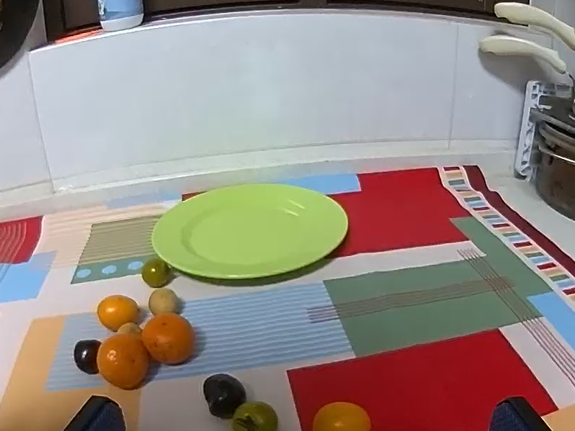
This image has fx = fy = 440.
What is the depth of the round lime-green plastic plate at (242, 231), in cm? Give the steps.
Real size: about 21.7 cm
Edge pixels: (152, 236), (347, 226)
Apparent size = sqrt((347 - 152)^2 + (236 - 226)^2) = 195 px
Distance = focal length * real size / apparent size = 440 * 21.7 / 195 = 49.0 cm
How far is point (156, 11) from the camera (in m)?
0.51
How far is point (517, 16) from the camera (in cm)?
47.8
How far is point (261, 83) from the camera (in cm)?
53.9
